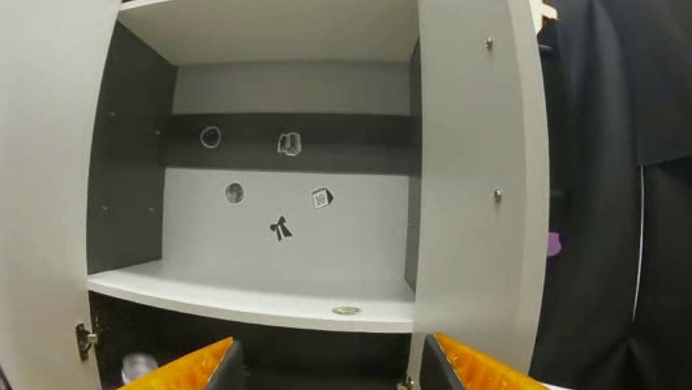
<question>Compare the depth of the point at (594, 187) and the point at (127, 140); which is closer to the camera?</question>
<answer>I'd say the point at (127, 140).</answer>
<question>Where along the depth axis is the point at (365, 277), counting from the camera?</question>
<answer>31.1 inches from the camera.</answer>
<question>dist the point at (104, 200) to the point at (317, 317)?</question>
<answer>About 17.1 inches, straight-line.</answer>
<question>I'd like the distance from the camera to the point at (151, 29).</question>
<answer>About 23.2 inches from the camera.</answer>
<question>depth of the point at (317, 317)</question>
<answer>I'd estimate 17.8 inches.</answer>
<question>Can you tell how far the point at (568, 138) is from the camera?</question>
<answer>I'd estimate 36.8 inches.</answer>
